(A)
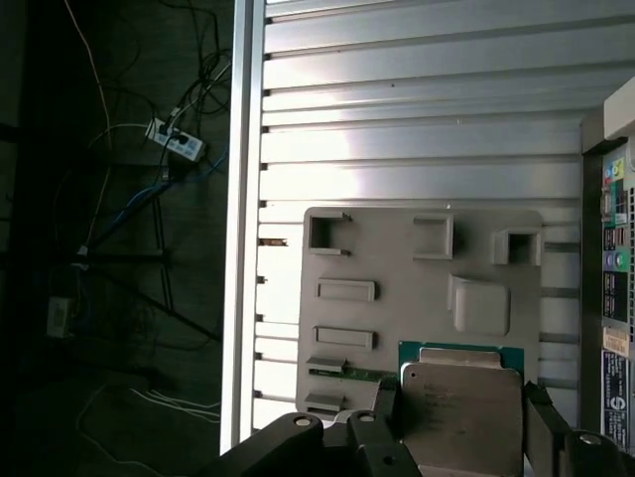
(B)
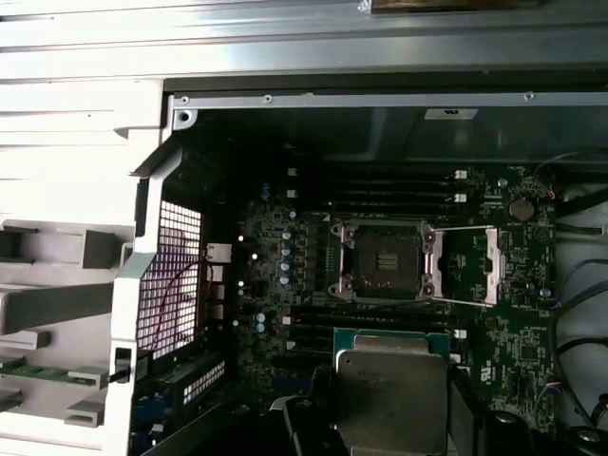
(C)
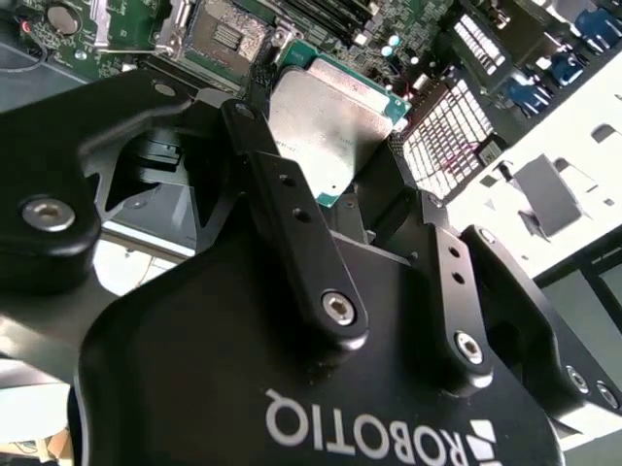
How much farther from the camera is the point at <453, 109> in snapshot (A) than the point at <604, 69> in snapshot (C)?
19.5 cm
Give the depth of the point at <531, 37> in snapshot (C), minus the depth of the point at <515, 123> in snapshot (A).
-14.4 cm
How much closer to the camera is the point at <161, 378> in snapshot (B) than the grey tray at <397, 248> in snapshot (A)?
11.1 cm
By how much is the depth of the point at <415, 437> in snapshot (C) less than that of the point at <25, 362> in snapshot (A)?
135.7 cm
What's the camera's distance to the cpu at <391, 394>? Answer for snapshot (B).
Approx. 14.8 cm
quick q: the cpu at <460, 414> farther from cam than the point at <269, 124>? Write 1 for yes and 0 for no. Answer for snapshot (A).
0
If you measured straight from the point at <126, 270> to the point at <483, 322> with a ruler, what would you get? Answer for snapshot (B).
Approx. 28.0 cm
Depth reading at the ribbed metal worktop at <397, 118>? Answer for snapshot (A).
Approx. 37.8 cm
